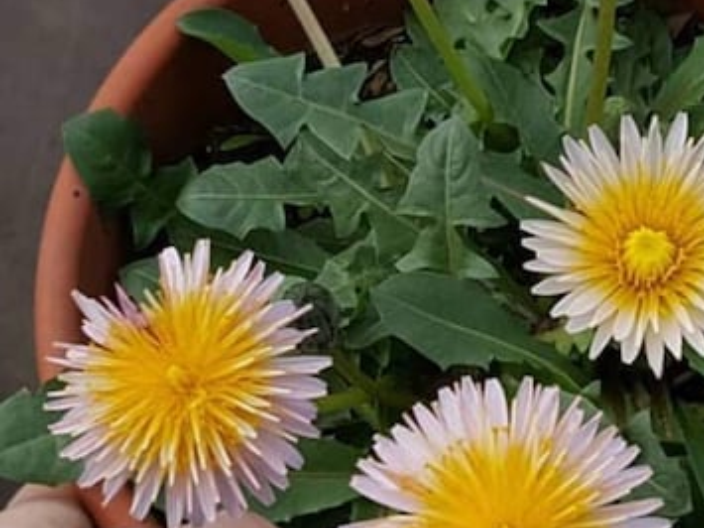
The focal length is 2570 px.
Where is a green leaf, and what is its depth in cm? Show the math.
Location: (463, 326)
Opposite edges: (373, 290), (584, 382)
Apparent span = sqrt((584 - 373)**2 + (382 - 290)**2) = 230 px
Physical span ~ 3.6 cm
Depth = focal length * physical span / apparent span = 2570 * 3.6 / 230 = 40.2 cm
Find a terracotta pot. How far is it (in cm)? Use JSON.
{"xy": [344, 2], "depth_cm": 46.8}
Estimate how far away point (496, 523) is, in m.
0.340
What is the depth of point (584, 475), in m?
0.345
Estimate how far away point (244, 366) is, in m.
0.354
